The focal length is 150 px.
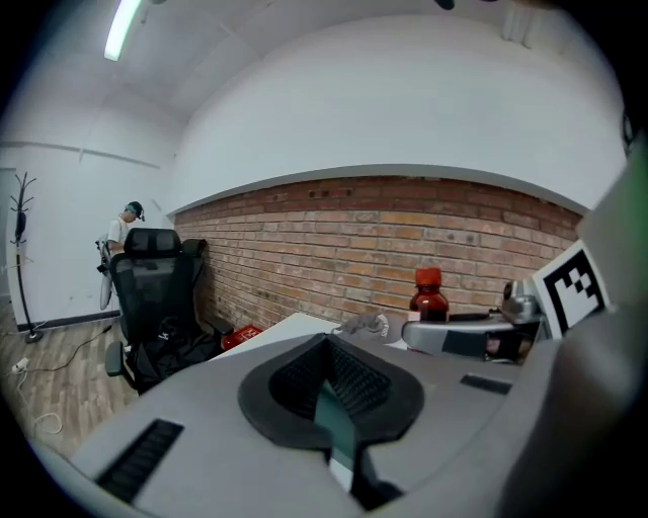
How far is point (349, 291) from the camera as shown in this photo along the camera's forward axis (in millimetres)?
690

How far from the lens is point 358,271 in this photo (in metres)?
0.67

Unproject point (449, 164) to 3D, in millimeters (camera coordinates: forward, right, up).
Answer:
(387, 426, 325)

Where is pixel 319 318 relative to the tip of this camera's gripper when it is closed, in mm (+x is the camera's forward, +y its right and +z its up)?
(648, -35, -252)

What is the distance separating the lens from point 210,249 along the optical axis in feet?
3.88

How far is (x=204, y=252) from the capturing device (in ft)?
4.06

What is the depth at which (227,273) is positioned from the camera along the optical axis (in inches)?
42.25

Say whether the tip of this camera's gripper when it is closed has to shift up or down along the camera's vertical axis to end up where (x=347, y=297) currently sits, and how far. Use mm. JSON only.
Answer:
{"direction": "down", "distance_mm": 128}

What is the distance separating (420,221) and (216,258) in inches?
56.81

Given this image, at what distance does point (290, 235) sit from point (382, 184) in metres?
0.53

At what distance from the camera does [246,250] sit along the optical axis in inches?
37.99

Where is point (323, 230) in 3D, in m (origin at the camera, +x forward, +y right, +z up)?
(0.733, -0.005, 0.141)

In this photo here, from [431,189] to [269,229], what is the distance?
85.4cm

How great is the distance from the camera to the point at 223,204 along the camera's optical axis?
1.08 meters

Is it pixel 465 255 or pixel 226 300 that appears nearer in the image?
pixel 465 255

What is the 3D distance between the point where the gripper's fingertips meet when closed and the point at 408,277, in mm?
587

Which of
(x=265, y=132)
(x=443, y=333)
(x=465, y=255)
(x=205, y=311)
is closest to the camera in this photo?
(x=443, y=333)

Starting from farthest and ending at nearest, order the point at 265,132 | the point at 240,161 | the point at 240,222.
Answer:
the point at 240,222
the point at 240,161
the point at 265,132

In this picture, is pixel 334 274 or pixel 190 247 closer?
pixel 334 274

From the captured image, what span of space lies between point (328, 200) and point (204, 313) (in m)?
1.66

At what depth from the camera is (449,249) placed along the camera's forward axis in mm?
518

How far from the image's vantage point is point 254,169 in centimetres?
73.2

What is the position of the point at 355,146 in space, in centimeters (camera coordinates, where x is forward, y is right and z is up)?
(51.2, 12.2, 44.2)

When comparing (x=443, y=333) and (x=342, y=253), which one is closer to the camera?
(x=443, y=333)

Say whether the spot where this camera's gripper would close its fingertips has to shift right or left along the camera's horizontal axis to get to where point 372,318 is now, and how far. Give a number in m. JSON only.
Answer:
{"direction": "right", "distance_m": 0.177}

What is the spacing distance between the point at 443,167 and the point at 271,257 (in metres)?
0.92

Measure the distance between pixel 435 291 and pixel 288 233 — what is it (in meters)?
0.77
